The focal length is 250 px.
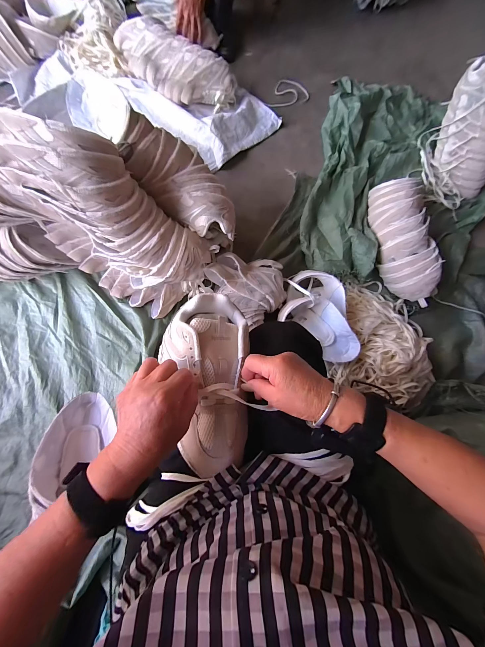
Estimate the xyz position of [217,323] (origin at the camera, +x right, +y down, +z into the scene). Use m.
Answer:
(-0.035, 0.000, 0.345)

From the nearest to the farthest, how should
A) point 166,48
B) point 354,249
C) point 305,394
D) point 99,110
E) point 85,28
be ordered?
point 305,394 < point 99,110 < point 354,249 < point 166,48 < point 85,28

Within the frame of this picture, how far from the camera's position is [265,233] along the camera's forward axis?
0.89 m

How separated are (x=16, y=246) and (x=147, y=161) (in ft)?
1.41

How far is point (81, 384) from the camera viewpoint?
28.29 inches

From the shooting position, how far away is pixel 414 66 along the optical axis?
121.5 cm

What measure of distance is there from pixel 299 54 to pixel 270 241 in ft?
3.34

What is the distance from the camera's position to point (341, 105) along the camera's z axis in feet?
3.31

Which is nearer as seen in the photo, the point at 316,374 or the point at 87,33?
the point at 316,374

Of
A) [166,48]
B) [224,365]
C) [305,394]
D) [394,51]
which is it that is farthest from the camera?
[394,51]

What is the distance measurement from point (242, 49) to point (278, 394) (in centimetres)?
155.4

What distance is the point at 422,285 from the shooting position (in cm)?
76.9

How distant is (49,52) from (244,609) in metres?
1.74

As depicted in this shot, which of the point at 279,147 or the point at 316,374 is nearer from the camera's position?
the point at 316,374

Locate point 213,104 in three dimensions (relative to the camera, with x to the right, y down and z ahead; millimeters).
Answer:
(-117, -892, 1017)

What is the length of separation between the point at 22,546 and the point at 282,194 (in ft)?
3.40

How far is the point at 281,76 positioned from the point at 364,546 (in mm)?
1601

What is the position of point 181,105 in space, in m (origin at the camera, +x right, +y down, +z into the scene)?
(-0.242, -0.865, 0.991)

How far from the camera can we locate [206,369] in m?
0.33

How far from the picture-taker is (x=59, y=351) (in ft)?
2.44

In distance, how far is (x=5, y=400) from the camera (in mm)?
707

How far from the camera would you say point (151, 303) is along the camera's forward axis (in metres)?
0.79

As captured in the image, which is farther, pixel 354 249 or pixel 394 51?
pixel 394 51
